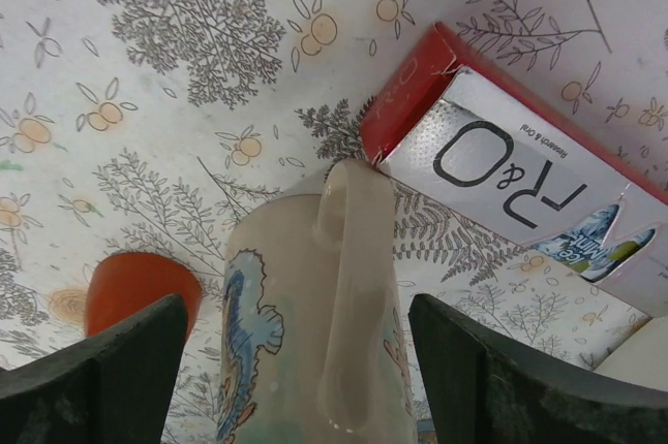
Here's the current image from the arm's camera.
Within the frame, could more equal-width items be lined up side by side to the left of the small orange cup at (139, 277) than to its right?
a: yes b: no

b

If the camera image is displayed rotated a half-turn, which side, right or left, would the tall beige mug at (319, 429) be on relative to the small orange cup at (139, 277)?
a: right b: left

b

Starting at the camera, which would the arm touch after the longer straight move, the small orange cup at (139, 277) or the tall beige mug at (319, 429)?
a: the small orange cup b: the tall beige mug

a

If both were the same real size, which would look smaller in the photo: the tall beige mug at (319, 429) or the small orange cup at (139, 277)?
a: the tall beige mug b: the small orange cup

b

